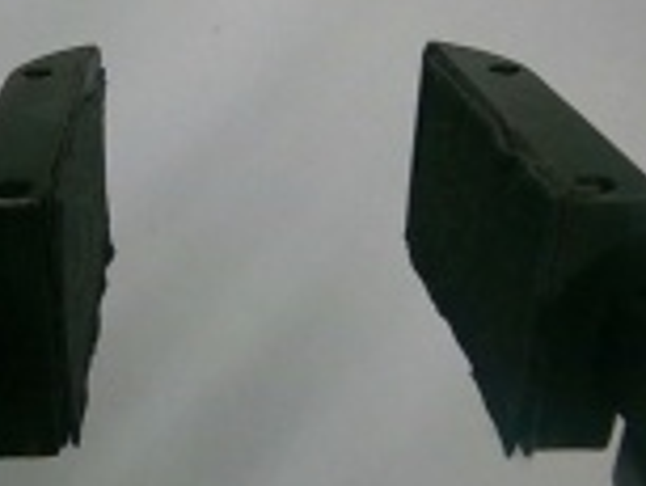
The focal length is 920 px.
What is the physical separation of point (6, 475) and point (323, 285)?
2.53 inches

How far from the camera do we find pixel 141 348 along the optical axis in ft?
0.523

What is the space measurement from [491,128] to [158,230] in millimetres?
90

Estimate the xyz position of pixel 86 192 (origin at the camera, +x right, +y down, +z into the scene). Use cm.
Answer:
(-2.5, -0.5, 9.3)

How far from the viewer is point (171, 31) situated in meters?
0.183

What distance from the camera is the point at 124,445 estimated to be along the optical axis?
15.3cm

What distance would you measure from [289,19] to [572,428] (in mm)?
122

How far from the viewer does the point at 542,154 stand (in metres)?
0.086

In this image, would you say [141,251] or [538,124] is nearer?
[538,124]

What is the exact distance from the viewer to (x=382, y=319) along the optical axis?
172 mm

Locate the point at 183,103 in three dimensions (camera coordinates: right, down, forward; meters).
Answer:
(-0.028, -0.028, 0.178)

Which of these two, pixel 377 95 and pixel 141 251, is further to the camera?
pixel 377 95

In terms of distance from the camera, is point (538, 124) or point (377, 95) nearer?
point (538, 124)

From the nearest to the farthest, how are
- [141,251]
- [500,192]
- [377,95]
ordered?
[500,192], [141,251], [377,95]

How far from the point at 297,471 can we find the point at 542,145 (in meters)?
0.089

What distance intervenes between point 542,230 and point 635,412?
0.017 metres

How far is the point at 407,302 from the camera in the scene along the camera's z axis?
0.175m

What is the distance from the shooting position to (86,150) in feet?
0.307

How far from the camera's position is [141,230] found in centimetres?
16.7

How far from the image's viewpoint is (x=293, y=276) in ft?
0.561

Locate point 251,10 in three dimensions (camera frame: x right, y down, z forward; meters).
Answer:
(-0.015, -0.049, 0.189)

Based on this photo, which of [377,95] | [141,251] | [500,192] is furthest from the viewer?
[377,95]

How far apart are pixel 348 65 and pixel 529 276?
112 mm
